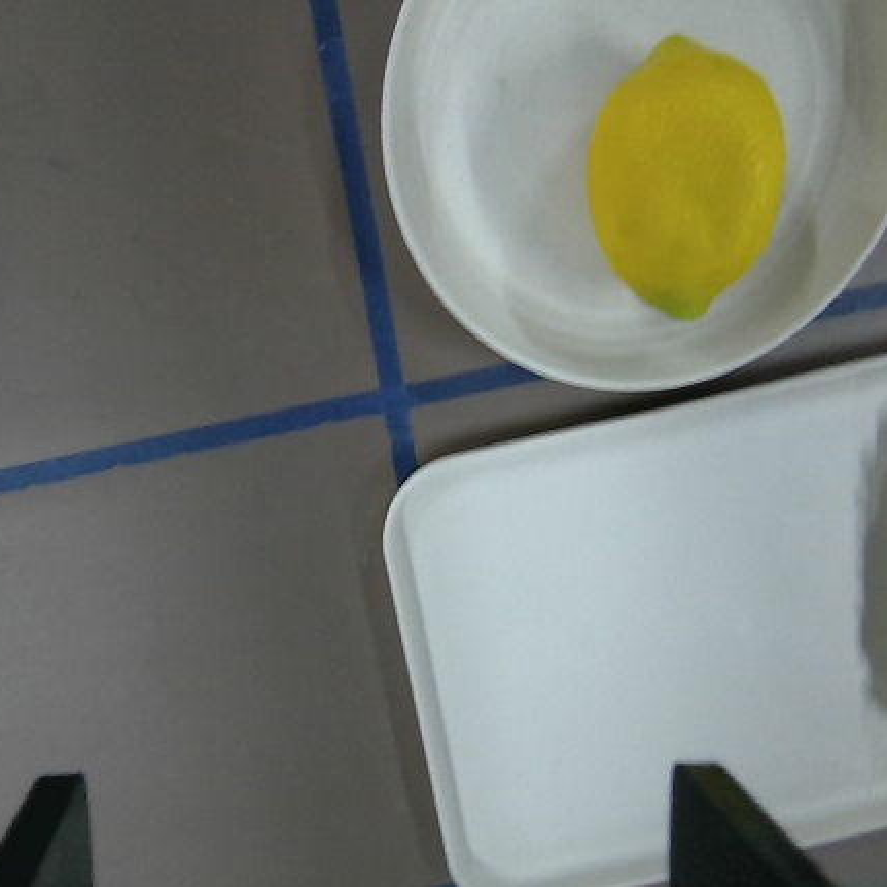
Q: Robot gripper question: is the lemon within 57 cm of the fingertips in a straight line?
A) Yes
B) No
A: A)
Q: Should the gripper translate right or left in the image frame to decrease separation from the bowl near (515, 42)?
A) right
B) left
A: A)
